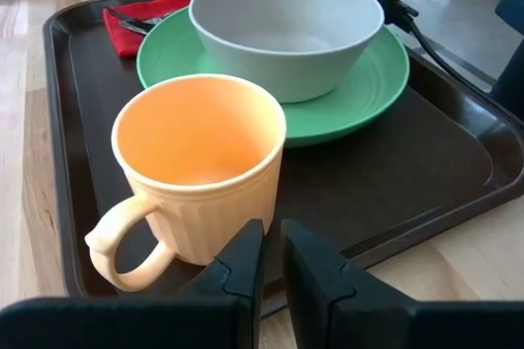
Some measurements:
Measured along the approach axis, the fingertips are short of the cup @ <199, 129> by 11 cm.
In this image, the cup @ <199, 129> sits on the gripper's left.
